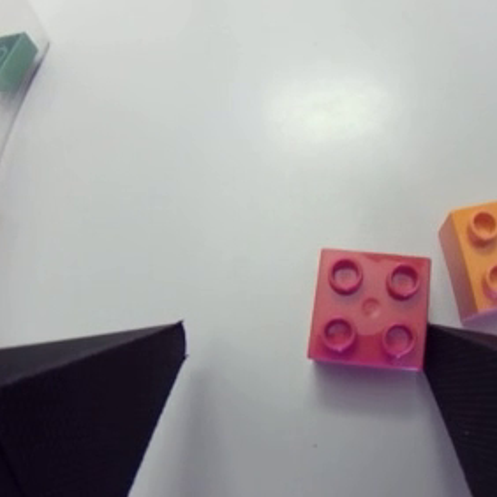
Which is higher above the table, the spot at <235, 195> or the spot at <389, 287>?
The spot at <389, 287>
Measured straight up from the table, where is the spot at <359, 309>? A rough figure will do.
Roughly 19mm
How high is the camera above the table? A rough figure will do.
Roughly 127mm
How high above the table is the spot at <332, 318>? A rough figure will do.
Roughly 22mm
